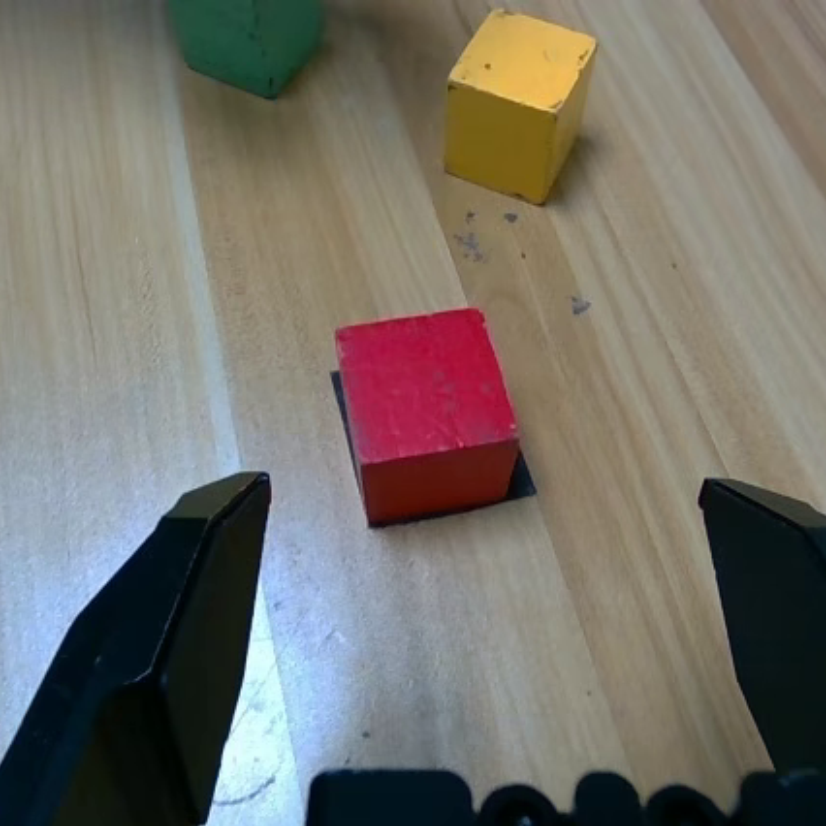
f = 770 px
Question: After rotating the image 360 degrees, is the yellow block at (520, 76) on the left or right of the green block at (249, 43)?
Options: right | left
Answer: right

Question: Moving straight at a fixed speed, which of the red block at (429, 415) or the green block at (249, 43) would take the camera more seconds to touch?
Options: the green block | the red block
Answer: the green block

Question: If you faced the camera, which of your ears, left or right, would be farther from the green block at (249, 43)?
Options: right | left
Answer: left

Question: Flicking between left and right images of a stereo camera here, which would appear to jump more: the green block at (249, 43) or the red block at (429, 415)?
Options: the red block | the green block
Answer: the red block

